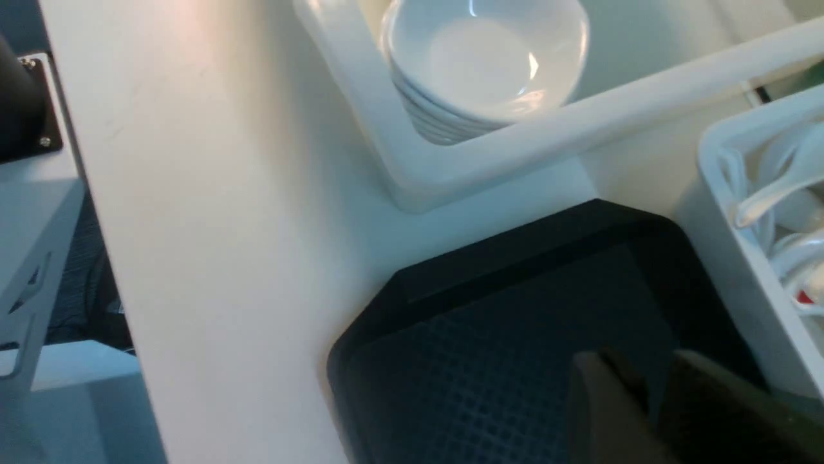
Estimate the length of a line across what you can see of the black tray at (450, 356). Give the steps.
Real size ~ 28.6 cm
Edge pixels: (341, 417), (711, 283)
Size in the image = sqrt((711 - 341)**2 + (417 - 283)**2) = 394 px
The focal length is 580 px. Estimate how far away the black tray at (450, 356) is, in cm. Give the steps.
Distance from the camera = focal length * real size / size in the image = 580 * 28.6 / 394 = 42.1 cm
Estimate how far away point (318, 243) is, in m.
0.420
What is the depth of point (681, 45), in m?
0.521
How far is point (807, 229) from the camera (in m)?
0.413
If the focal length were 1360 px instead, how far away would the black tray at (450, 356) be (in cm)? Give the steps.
Distance from the camera = focal length * real size / size in the image = 1360 * 28.6 / 394 = 98.7 cm
